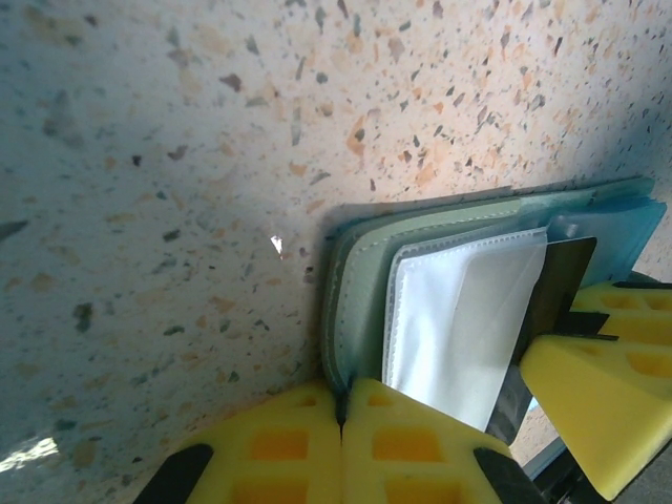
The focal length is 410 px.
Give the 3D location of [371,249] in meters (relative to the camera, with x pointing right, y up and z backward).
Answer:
(0.006, 0.000, -0.075)

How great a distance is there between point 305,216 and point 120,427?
0.145 ft

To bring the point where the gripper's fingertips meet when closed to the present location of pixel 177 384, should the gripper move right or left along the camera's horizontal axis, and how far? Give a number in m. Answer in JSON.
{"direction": "left", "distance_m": 0.027}

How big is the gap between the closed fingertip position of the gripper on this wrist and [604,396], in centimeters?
6.8

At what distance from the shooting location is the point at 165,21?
44 millimetres

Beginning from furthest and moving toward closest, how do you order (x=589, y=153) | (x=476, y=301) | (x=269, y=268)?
(x=589, y=153)
(x=476, y=301)
(x=269, y=268)

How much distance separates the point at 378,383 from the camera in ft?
0.279

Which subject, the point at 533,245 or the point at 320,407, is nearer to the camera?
the point at 320,407

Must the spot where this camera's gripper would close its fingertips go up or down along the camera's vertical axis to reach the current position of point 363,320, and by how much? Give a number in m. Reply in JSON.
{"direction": "up", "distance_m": 0.021}

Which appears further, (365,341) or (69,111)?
(365,341)

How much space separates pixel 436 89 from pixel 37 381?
0.248 ft

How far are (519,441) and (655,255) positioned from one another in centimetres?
13.7

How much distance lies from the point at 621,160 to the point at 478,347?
89 mm

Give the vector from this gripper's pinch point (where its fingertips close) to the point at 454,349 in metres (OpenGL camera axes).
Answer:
(0.028, 0.010, -0.008)

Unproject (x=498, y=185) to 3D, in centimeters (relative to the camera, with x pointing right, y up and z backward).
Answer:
(4.0, 1.6, -9.9)

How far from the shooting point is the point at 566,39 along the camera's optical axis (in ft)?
0.295

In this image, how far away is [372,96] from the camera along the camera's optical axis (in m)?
0.065

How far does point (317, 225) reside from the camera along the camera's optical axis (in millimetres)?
70

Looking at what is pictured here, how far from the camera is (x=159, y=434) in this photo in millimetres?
69

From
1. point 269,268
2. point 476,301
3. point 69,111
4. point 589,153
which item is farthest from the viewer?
point 589,153

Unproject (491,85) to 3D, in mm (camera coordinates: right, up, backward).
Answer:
(31, 33, -81)

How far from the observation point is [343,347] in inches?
3.19

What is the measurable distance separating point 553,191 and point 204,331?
10.5 centimetres

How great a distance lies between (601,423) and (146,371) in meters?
0.109

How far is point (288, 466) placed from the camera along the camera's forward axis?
0.059 meters

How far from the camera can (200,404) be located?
7.2cm

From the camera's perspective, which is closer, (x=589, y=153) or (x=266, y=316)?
(x=266, y=316)
